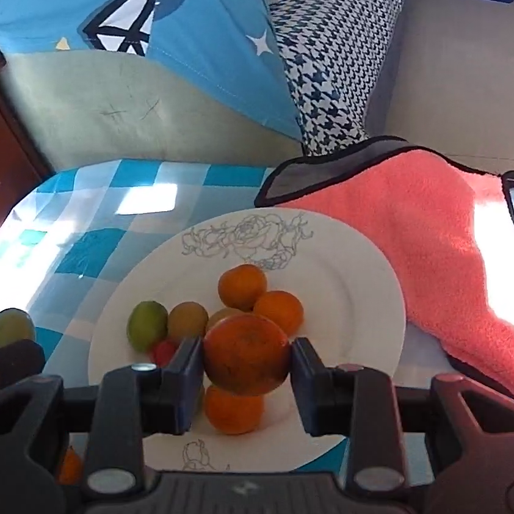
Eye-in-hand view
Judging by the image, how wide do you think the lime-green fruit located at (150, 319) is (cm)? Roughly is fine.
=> 3 centimeters
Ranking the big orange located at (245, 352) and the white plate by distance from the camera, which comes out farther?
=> the white plate
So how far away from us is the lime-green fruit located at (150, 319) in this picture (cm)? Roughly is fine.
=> 28 centimeters
